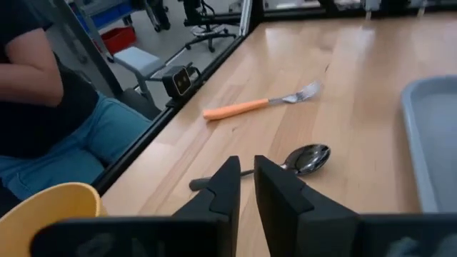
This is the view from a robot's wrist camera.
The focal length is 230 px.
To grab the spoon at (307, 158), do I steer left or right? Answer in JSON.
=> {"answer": "right"}
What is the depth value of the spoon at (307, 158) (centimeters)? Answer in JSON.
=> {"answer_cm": 27.6}
